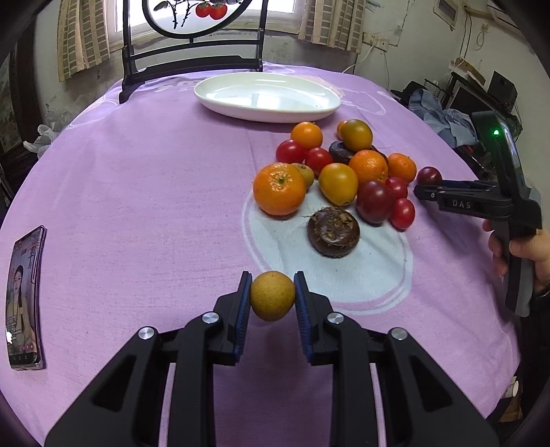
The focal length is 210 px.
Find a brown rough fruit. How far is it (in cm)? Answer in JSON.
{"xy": [333, 230], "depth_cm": 15.3}
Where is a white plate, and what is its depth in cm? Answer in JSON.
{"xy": [247, 95], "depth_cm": 33.6}
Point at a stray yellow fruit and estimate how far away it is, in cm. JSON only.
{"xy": [272, 289], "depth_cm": 10.1}
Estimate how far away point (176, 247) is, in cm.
15.0
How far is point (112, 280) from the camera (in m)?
0.12
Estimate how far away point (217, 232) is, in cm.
16.2
